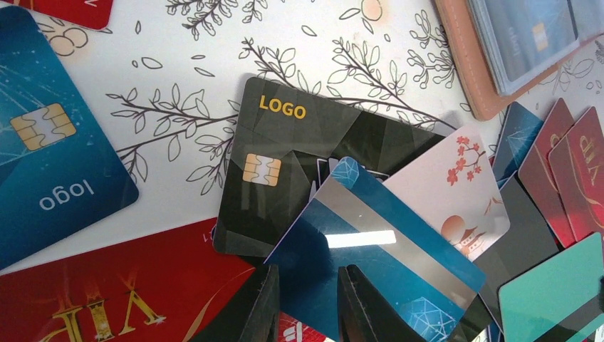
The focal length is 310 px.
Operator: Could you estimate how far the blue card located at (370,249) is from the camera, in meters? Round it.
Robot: 0.11 meters.
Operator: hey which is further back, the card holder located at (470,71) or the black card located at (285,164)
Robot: The card holder.
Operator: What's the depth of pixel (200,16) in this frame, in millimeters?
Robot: 89 millimeters.
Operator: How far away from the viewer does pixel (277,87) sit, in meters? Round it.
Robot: 0.10 meters.
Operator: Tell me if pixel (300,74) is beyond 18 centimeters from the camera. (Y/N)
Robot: N.
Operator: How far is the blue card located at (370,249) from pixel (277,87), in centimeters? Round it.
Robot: 6 centimeters.
